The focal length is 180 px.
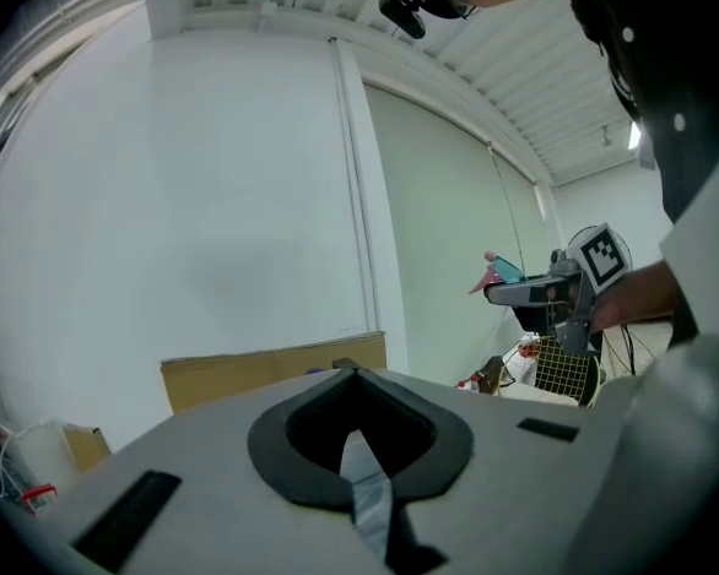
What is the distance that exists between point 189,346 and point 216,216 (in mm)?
363

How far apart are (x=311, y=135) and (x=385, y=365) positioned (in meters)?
0.845

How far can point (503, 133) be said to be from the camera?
1399 mm

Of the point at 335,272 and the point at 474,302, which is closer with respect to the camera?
the point at 335,272

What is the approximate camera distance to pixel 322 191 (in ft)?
1.786

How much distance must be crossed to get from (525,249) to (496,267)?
7.406ft

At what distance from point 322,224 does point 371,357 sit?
438 mm

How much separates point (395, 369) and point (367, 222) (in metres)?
0.495

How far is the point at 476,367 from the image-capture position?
1.084 m

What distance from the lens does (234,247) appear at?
43.6cm

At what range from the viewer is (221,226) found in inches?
16.54

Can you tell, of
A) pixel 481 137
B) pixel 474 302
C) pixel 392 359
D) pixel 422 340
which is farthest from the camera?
pixel 481 137

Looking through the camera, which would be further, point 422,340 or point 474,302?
point 474,302

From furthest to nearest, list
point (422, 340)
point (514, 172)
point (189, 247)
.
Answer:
point (514, 172) > point (422, 340) > point (189, 247)

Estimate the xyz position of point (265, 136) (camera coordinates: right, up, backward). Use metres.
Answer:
(-0.315, 0.505, -0.466)

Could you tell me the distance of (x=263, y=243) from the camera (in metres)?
0.469

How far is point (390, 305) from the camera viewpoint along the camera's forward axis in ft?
1.950

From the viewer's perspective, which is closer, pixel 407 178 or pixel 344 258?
pixel 344 258

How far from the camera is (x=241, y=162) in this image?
437 mm

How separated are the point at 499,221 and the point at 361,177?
5.000 ft

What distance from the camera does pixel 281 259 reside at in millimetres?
489

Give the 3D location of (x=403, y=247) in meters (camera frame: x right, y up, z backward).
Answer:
(0.207, 0.191, -0.850)

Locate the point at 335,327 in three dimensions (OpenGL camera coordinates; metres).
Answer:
(-0.071, -0.122, -0.543)
